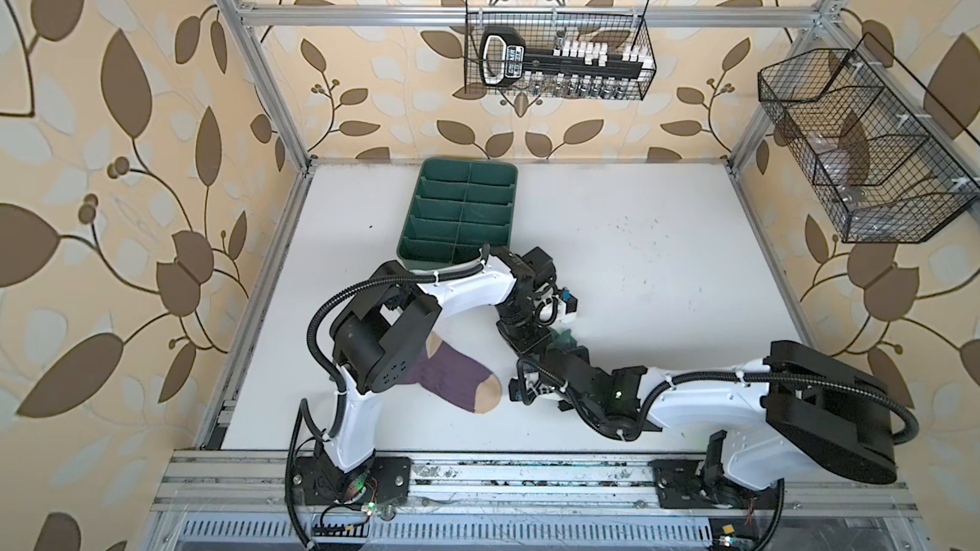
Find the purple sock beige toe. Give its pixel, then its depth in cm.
(455, 375), 86.0 cm
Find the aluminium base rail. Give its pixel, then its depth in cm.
(183, 482), 76.3 cm
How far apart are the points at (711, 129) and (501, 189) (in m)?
0.58
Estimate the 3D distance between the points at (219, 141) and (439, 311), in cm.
68.0
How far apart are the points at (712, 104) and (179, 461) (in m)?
1.33
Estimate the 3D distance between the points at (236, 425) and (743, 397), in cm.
83.2
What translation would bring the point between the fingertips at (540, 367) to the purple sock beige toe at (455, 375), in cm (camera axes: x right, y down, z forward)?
-16.1, 1.8, 0.3
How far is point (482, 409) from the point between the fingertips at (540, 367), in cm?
13.2
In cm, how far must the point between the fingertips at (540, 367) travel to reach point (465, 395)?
14.9
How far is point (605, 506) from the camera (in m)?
0.74
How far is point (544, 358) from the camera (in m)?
0.84
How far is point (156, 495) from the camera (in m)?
0.74
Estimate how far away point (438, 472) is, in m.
0.76
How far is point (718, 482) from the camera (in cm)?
65.0
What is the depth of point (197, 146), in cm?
83.5
